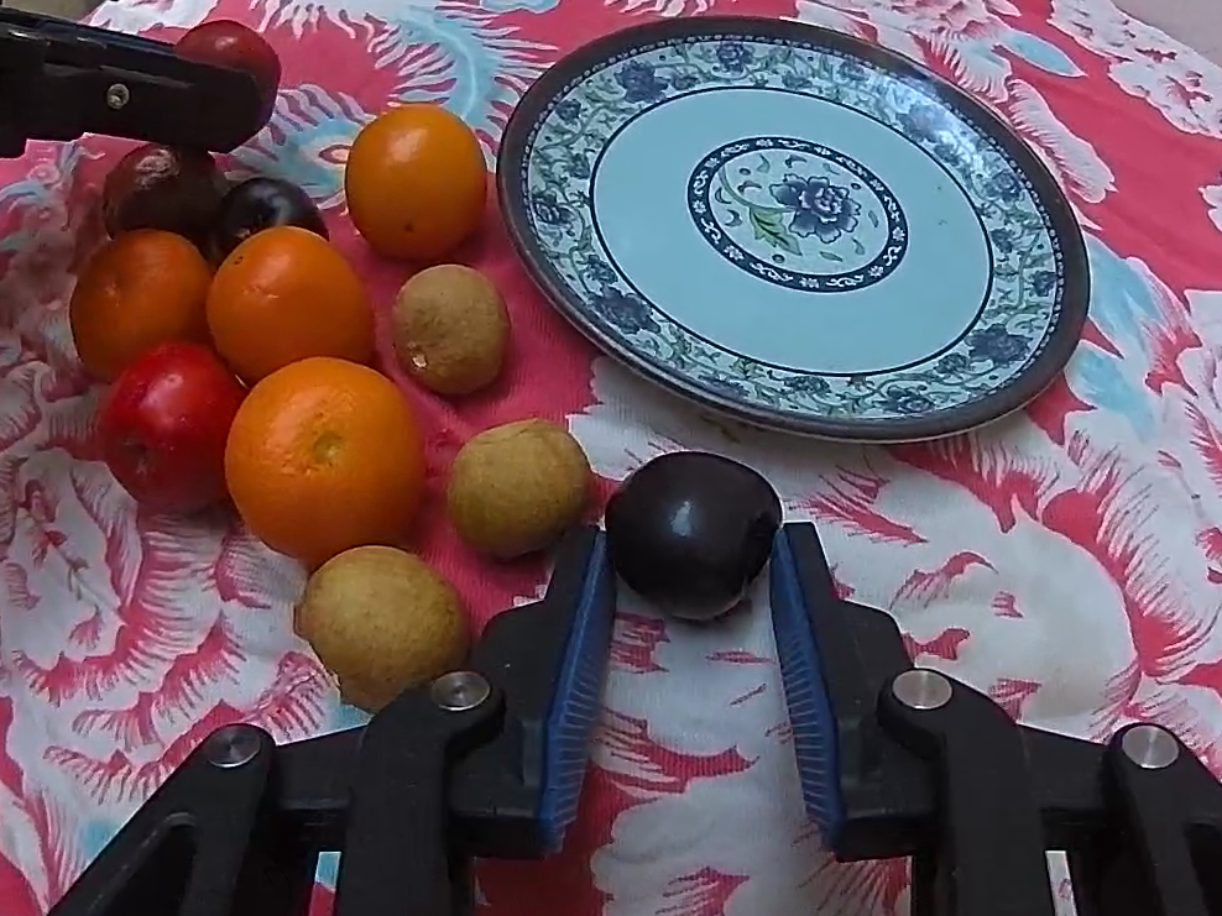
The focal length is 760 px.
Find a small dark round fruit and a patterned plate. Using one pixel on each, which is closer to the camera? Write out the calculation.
Small dark round fruit: pixel (690, 527), depth ≈ 11.1 cm
Patterned plate: pixel (772, 214), depth ≈ 18.4 cm
Depths: 11.1 < 18.4
Closer: small dark round fruit
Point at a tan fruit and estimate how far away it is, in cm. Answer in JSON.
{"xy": [387, 628], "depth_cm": 9.4}
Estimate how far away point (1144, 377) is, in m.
0.175
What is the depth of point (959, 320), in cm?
17.2
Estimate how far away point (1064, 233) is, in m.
0.184
